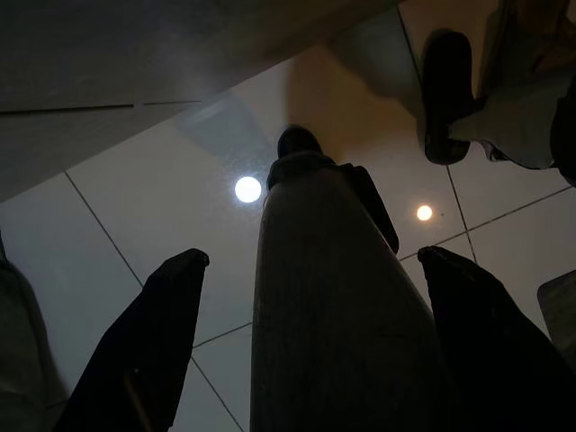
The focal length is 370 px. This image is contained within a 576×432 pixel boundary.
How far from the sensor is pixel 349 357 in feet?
0.33

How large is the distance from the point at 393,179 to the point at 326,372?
521 millimetres

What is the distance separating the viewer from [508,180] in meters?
0.59

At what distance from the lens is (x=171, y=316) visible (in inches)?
3.36

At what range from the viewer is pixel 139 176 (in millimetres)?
566

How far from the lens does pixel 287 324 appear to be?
0.12 meters

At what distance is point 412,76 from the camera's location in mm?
530

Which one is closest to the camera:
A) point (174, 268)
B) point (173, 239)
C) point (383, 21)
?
point (174, 268)

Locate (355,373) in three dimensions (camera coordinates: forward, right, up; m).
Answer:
(0.097, 0.017, -0.041)

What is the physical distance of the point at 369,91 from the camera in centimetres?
53.6

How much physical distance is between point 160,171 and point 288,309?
49.4 cm

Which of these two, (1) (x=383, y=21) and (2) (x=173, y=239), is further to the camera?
(2) (x=173, y=239)

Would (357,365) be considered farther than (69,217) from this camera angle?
No

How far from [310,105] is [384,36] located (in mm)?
139

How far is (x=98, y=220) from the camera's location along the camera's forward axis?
0.59 meters

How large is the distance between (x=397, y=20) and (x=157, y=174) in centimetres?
41.6

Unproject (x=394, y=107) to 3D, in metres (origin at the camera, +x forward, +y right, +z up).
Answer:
(0.546, 0.157, 0.165)

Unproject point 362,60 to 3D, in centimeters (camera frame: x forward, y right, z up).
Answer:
(51.9, 10.3, 22.4)

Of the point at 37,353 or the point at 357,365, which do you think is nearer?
the point at 357,365

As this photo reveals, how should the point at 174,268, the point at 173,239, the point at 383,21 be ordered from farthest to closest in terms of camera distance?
the point at 173,239
the point at 383,21
the point at 174,268

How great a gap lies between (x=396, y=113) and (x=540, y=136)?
10.81 inches

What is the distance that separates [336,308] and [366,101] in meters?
0.48

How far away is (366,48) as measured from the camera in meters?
0.51
